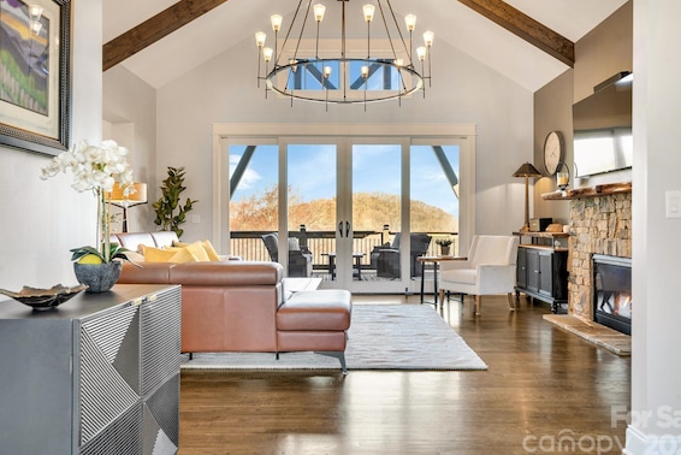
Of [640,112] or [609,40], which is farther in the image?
[609,40]

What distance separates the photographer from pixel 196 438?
2.51 m

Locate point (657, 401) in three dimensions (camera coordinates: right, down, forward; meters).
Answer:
(1.35, 0.74, 2.23)

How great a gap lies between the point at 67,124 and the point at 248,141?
18.2ft

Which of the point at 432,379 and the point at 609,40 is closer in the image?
the point at 432,379

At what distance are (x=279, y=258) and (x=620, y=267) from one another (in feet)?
14.7

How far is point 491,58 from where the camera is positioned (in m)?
7.18

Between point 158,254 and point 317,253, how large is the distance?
3.80m

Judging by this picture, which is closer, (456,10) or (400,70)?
(400,70)

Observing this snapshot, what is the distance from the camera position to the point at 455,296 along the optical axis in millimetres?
7315

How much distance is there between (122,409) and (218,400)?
1.43 meters

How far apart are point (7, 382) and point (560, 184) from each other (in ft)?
17.8

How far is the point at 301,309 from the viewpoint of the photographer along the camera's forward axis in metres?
3.61

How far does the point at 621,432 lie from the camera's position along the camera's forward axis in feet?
8.38

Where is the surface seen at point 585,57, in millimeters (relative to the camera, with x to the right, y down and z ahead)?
(2686, -1867, 5686)

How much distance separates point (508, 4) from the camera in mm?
5839

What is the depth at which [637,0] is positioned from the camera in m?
2.30

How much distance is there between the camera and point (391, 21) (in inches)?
295

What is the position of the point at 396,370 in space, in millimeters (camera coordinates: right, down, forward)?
(388, 986, 3641)

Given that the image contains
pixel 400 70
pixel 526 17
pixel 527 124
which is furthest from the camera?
pixel 527 124

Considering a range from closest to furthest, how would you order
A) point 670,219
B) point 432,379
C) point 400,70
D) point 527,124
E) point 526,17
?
point 670,219
point 432,379
point 400,70
point 526,17
point 527,124

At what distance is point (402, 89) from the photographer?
7406 mm

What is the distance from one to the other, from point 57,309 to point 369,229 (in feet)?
20.1
